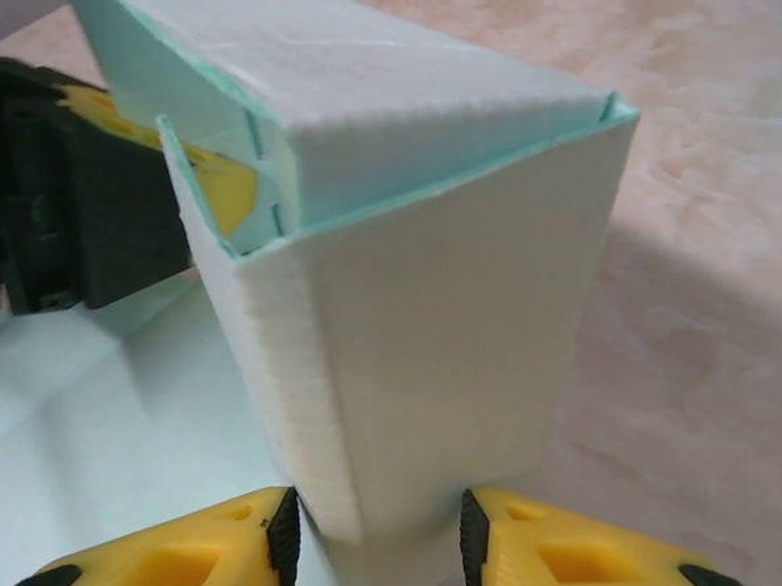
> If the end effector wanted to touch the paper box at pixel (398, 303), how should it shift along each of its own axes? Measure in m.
0.002 to the right, 0.046 up, 0.010 back
